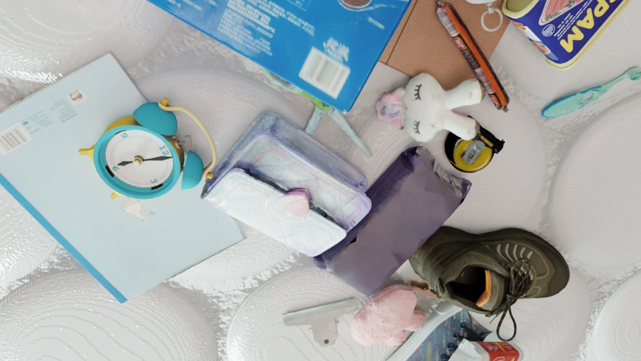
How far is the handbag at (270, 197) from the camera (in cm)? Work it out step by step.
Opposite edges: (233, 145), (352, 228)
Real span ~ 16.5 cm
Span in the image = sqrt((352 - 233)**2 + (228 - 145)**2) = 145 px
Focal length ~ 570 px
Distance from the camera = focal length * real span / span in the image = 570 * 16.5 / 145 = 64.9 cm
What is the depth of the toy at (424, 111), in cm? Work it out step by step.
Opposite edges: (376, 110), (478, 122)
Real span ~ 11.5 cm
Span in the image = sqrt((478 - 376)**2 + (122 - 110)**2) = 103 px
Distance from the camera = focal length * real span / span in the image = 570 * 11.5 / 103 = 63.6 cm
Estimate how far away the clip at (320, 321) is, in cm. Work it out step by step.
Opposite edges: (284, 324), (358, 307)
Real span ~ 10.3 cm
Span in the image = sqrt((358 - 284)**2 + (324 - 307)**2) = 76 px
Distance from the camera = focal length * real span / span in the image = 570 * 10.3 / 76 = 77.2 cm
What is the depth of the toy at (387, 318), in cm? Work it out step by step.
Opposite edges: (355, 340), (415, 293)
Real span ~ 10.6 cm
Span in the image = sqrt((415 - 355)**2 + (340 - 293)**2) = 76 px
Distance from the camera = focal length * real span / span in the image = 570 * 10.6 / 76 = 79.5 cm
